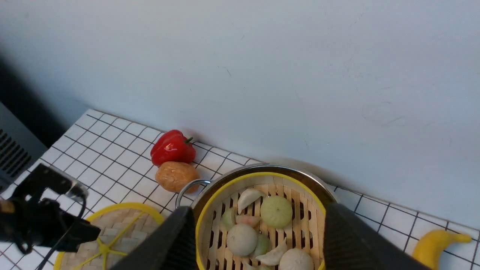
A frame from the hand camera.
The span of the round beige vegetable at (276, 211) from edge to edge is 0.05 metres.
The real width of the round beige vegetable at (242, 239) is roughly 0.05 metres.
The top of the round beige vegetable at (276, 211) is 0.09 metres above the tabletop.
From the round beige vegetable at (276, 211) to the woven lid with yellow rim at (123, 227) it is 0.30 metres.
